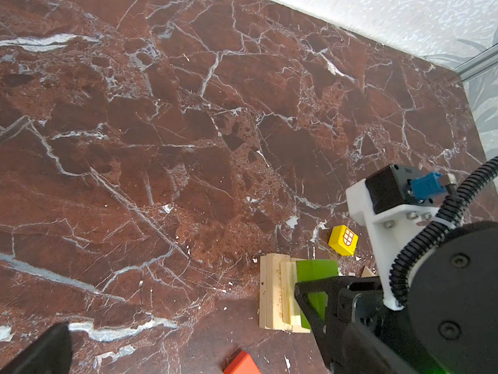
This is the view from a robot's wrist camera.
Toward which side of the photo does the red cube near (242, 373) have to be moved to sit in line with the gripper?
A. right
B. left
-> B. left
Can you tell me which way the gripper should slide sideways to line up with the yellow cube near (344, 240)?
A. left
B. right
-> B. right
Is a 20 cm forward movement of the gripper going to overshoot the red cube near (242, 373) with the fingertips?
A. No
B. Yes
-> B. Yes
